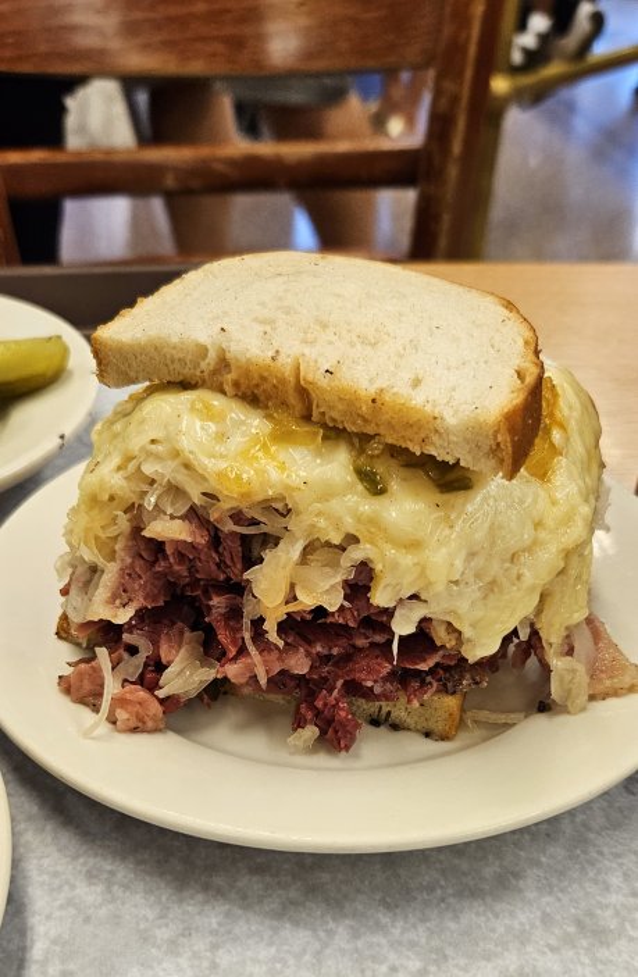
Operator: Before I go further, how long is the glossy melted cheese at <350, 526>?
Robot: 12.5 cm.
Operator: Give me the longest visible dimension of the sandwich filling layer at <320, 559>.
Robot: 13.2 cm.
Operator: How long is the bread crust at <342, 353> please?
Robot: 11.5 cm.
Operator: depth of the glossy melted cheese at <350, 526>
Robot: 35.8 cm.
